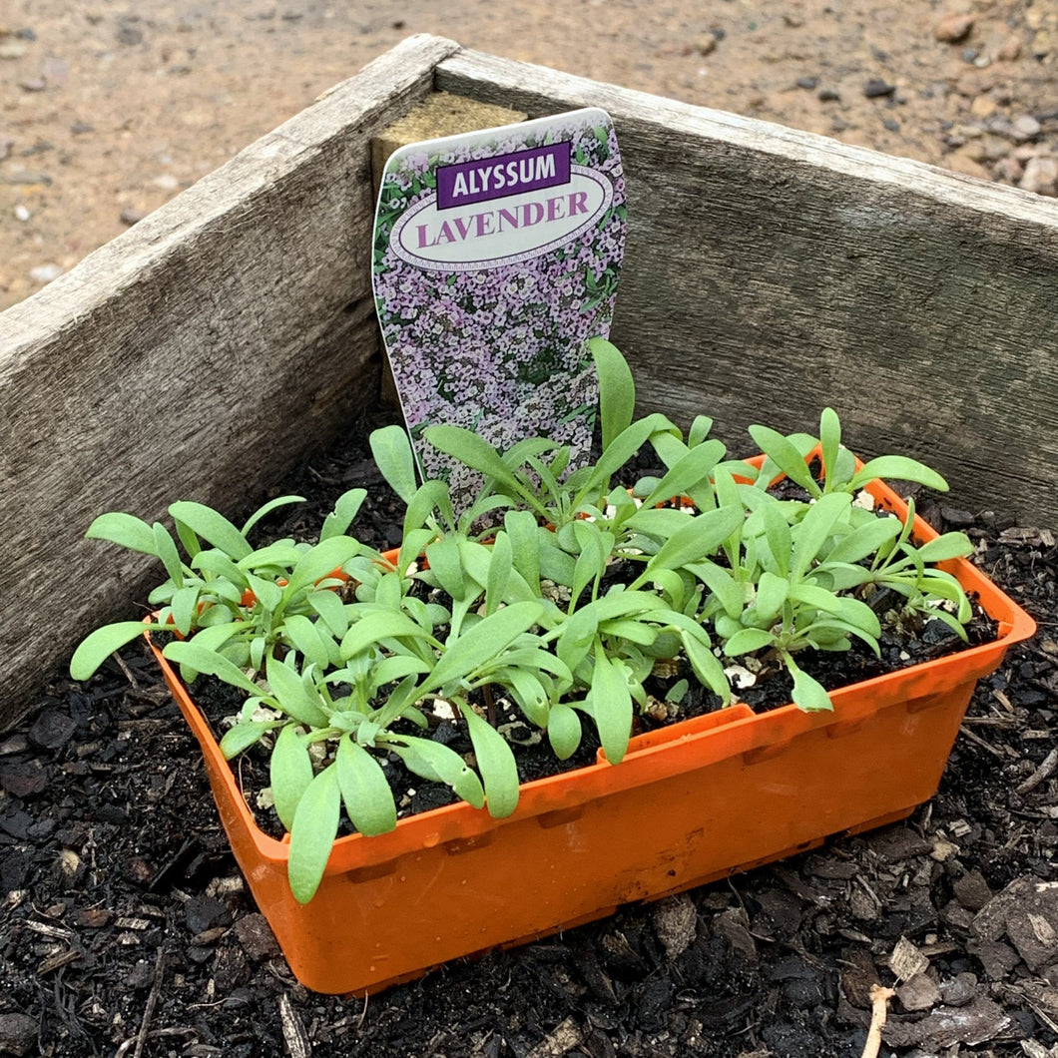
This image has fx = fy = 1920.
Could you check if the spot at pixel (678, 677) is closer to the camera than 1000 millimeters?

yes

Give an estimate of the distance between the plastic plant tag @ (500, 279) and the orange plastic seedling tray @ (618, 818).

Estimated: 125 millimeters.

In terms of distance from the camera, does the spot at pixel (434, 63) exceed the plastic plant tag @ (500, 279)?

yes

